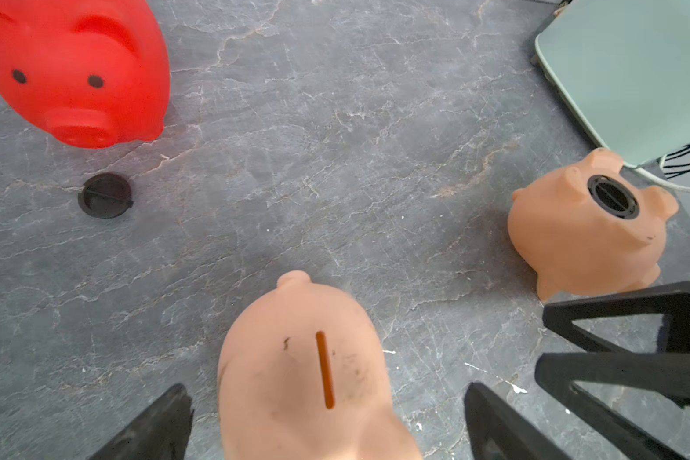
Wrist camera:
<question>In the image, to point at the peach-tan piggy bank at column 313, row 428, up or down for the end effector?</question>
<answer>Down</answer>
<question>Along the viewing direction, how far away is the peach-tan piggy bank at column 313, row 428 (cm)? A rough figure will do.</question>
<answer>Approximately 13 centimeters</answer>
